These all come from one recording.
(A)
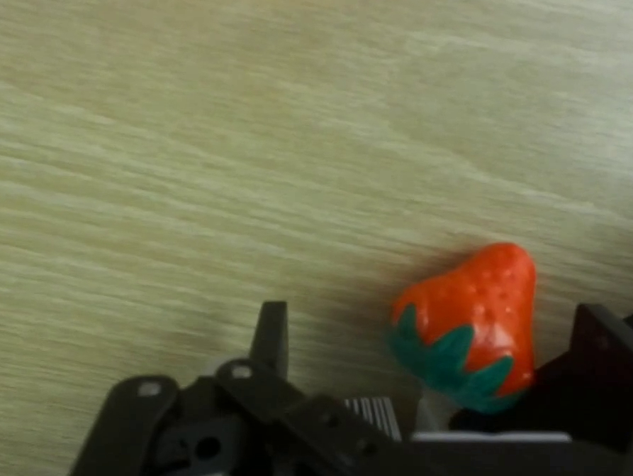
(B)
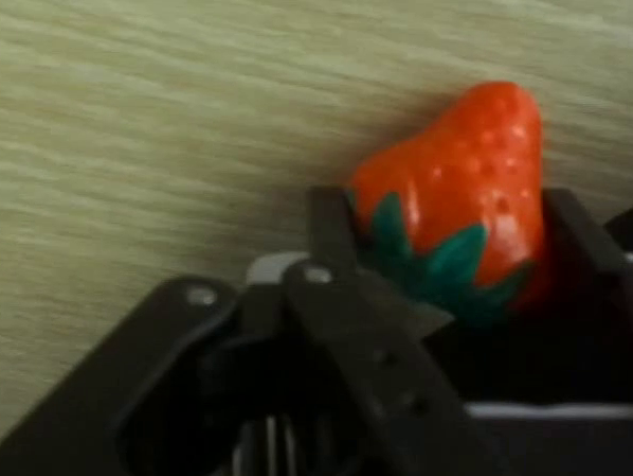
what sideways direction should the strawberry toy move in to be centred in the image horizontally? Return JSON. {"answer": "left"}
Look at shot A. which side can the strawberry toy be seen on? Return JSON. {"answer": "right"}
